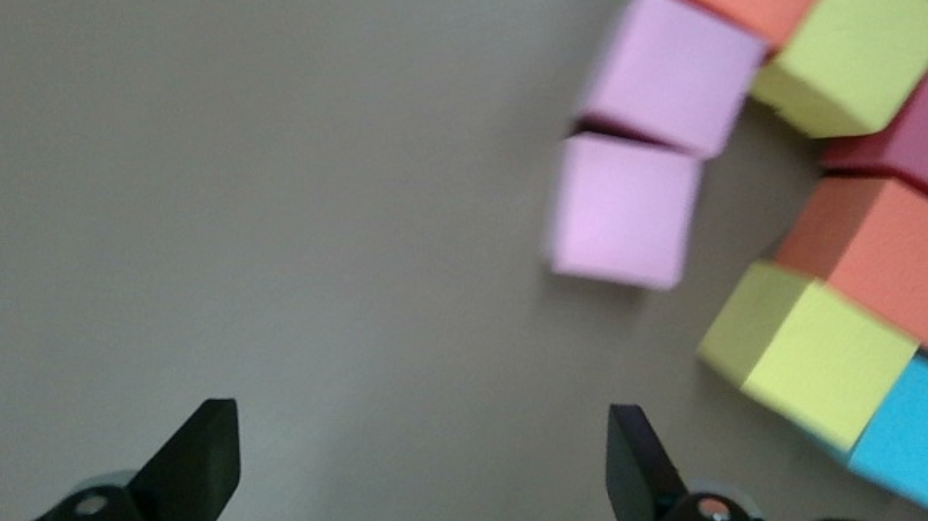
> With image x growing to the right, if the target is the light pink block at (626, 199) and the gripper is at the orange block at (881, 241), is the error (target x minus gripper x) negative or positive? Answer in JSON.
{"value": "negative"}
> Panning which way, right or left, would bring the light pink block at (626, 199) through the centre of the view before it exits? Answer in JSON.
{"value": "right"}
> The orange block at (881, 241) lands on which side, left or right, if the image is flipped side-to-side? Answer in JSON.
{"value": "left"}
